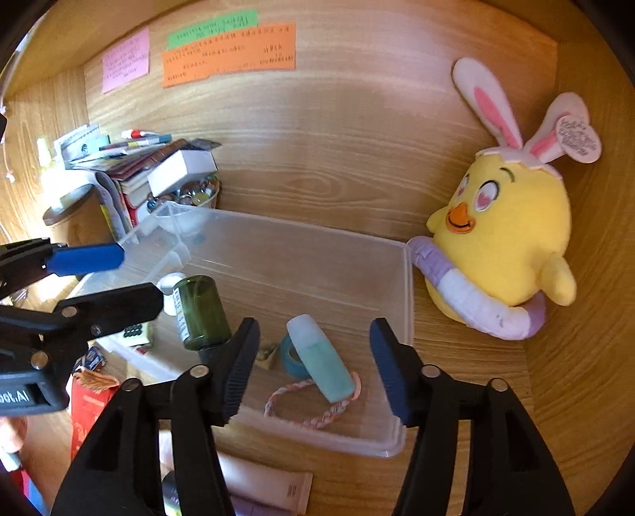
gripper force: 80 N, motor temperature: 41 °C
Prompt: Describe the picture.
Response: Black gripper fingers reach toward a clear plastic bin holding small bottles on a wooden surface, with a plush chick, sticky notes and a pile of stationery around it.

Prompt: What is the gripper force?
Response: 80 N

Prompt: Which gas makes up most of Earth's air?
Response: Nitrogen

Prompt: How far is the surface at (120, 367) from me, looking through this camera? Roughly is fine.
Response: Around 17 cm

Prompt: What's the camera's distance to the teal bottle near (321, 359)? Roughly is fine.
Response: Around 16 cm

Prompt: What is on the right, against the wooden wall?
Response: A yellow plush chick with bunny ears

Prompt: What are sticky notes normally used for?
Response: Writing short reminders

